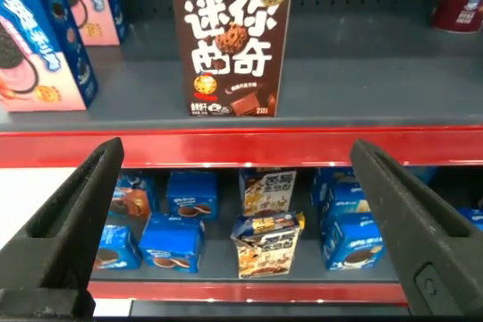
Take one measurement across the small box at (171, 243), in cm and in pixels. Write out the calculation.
Physical span ≈ 9.6 cm
Edges: (167, 267), (176, 217)
Span in the image = √((176 − 167)² + (267 − 217)²) = 51 px
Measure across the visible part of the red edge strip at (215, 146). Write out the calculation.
Physical span ≈ 3.3 cm
Edges: (215, 129), (215, 167)
Span in the image = 167 − 129 = 38 px
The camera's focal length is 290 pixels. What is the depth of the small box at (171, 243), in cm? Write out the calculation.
Depth = focal length × physical span ÷ span in the image = 290 × 9.6 ÷ 51 = 54.6 cm
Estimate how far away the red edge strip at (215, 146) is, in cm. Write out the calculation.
Depth = focal length × physical span ÷ span in the image = 290 × 3.3 ÷ 38 = 25.2 cm
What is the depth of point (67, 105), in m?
0.274
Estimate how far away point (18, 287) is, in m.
0.064
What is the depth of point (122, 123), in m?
0.256
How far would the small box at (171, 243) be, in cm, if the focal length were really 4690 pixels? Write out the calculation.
Depth = focal length × physical span ÷ span in the image = 4690 × 9.6 ÷ 51 = 882.8 cm
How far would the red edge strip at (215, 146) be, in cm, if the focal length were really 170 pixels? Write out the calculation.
Depth = focal length × physical span ÷ span in the image = 170 × 3.3 ÷ 38 = 14.8 cm
